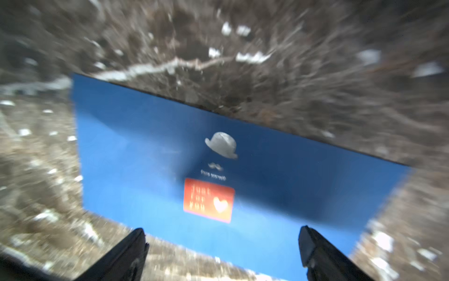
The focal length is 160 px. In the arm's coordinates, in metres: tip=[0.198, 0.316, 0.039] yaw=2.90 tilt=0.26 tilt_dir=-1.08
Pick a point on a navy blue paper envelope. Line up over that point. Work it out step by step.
Navy blue paper envelope: at (153, 144)
Going straight down, the gripper lands at: (228, 207)
Offset right in the picture ≈ -0.055 m
Offset up in the picture ≈ 0.043 m
Picture right, in the arm's axes = (cos(yaw), sin(yaw)) = (cos(2.90), sin(2.90)) = (-0.971, 0.239)
Picture up, in the arm's axes = (-sin(yaw), cos(yaw)) = (-0.239, -0.971)
Move = offset right · picture right + offset up · picture up = -0.055 · (-0.971, 0.239) + 0.043 · (-0.239, -0.971) = (0.043, -0.055) m
New position = tip + move = (0.198, 0.316) + (0.043, -0.055) = (0.241, 0.261) m
Length of the move = √(0.043² + (-0.055)²) = 0.070 m
Lined up already (within 0.02 m)? 0.070 ≥ 0.02, so no
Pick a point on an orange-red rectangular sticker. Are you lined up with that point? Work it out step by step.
Orange-red rectangular sticker: at (208, 197)
Going straight down, the gripper lands at: (228, 207)
Offset right in the picture ≈ -0.016 m
Offset up in the picture ≈ 0.006 m
Picture right, in the arm's axes = (cos(yaw), sin(yaw)) = (cos(2.90), sin(2.90)) = (-0.971, 0.239)
Picture up, in the arm's axes = (-sin(yaw), cos(yaw)) = (-0.239, -0.971)
Move = offset right · picture right + offset up · picture up = -0.016 · (-0.971, 0.239) + 0.006 · (-0.239, -0.971) = (0.014, -0.010) m
New position = tip + move = (0.198, 0.316) + (0.014, -0.010) = (0.212, 0.306) m
Length of the move = √(0.014² + (-0.010)²) = 0.017 m
Lined up (within 0.02 m)? 0.017 < 0.02, so yes
